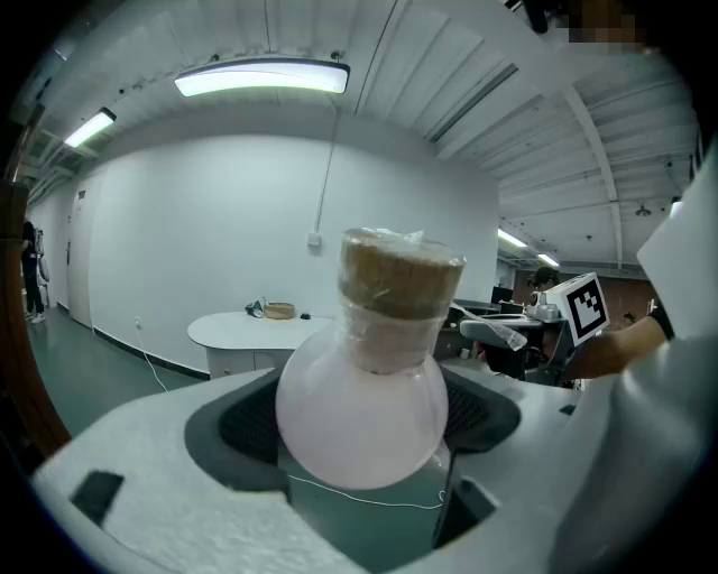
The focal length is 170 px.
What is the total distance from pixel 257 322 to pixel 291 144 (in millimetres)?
1391

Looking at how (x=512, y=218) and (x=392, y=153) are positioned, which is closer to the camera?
(x=392, y=153)

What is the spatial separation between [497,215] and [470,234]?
0.574 metres

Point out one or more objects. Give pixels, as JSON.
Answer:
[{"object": "wrapped cork stopper", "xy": [395, 281]}]

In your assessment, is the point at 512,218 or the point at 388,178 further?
the point at 512,218

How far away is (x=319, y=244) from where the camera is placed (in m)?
1.226

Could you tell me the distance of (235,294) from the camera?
1.124m

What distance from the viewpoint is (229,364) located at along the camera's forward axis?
2.189ft

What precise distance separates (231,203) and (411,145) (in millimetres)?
1636

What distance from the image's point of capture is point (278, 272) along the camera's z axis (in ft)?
3.883

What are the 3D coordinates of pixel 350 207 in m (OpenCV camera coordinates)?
(-0.072, -0.609, 1.241)

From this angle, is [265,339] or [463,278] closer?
[265,339]

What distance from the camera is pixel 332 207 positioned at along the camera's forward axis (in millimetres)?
1213

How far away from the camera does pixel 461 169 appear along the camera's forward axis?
141.8 centimetres

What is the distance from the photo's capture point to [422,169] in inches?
52.31

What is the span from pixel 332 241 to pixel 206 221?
103.3 centimetres

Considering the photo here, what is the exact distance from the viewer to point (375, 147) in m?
1.220

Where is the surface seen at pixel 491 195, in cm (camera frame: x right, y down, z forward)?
(153.4, -105.8, 153.6)
